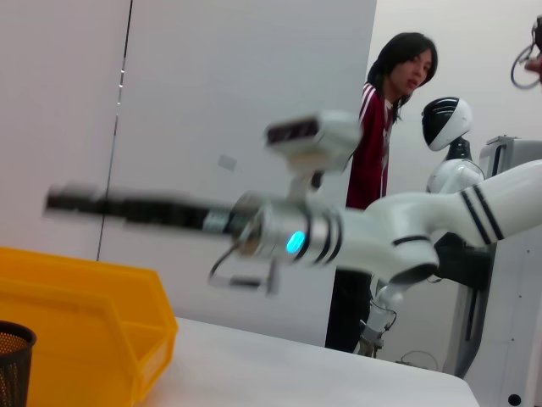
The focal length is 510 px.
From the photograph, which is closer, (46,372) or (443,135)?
(46,372)

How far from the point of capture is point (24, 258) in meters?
0.573

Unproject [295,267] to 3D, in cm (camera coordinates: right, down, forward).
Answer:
(4.9, 10.1, 83.4)

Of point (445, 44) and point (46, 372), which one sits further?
point (445, 44)

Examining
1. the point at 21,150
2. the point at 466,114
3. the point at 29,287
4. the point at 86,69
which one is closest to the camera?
the point at 29,287

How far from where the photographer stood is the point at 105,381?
0.443 metres

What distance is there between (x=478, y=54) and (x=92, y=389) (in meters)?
2.450

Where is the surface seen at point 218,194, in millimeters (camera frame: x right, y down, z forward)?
(-77, -18, 847)

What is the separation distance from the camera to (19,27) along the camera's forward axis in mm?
603

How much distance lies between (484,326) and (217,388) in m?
1.922

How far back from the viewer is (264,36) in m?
0.836

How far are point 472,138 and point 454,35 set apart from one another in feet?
1.609

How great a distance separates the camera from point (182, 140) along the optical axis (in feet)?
2.799

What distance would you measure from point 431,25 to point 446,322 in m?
1.394

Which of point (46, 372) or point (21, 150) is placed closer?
point (46, 372)

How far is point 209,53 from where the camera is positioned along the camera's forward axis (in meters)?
0.846

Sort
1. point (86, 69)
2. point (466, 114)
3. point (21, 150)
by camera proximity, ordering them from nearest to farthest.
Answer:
point (21, 150)
point (86, 69)
point (466, 114)

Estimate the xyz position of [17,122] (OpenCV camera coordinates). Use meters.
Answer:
(-0.298, -0.100, 0.627)

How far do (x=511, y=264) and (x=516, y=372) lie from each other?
56.6 centimetres

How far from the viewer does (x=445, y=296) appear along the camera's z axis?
2.427 m

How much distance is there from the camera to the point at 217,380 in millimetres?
594

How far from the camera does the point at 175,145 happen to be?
0.854 m

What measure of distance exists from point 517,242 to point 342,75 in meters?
1.602
